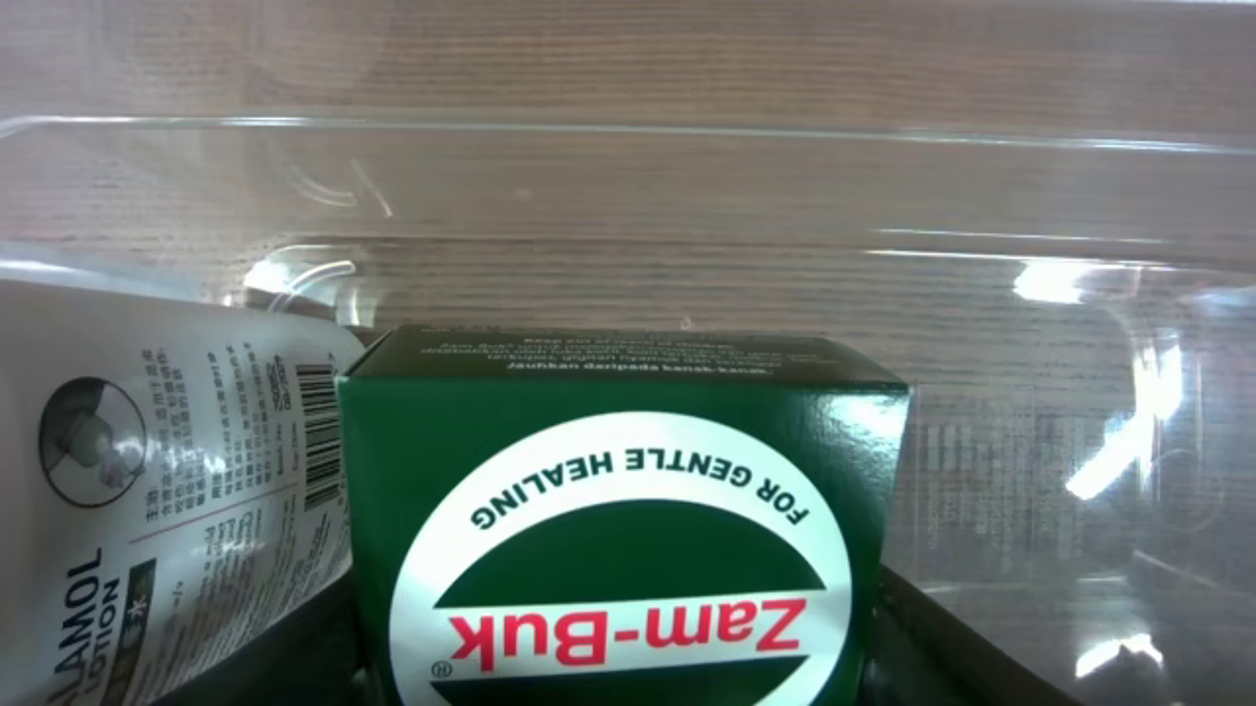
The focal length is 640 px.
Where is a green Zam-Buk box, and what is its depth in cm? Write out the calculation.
Position in the image: (621, 487)
Edge pixels: (352, 516), (884, 516)
Apparent span = 884 - 352 = 532 px
Actual span ≈ 6.1 cm
Depth = focal length · actual span / apparent span = 640 · 6.1 / 532 = 7.3 cm
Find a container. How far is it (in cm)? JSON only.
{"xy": [935, 183], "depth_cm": 15.9}
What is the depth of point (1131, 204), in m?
0.161
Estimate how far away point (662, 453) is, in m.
0.071
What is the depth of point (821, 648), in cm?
7.9
